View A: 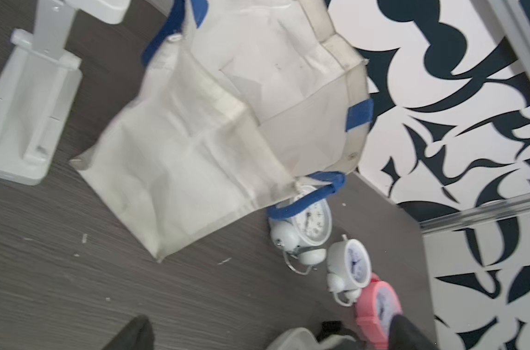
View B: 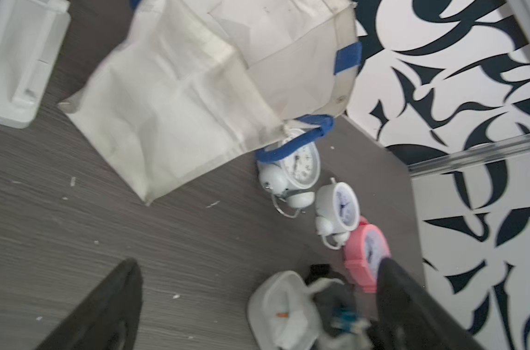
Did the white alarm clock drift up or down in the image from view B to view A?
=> Down.
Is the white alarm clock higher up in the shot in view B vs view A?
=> Yes.
